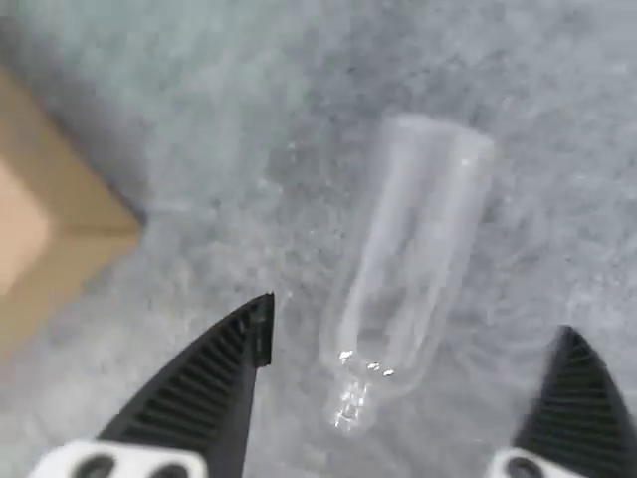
Give your best guess for how wide the capless bottle is. (Unit: mm) Roughly is fine.
47 mm
From the image, estimate how long the capless bottle really is. (Unit: mm) Roughly is fine.
133 mm
Camera-to-capless bottle range? (Unit: mm) Roughly is fine.
182 mm
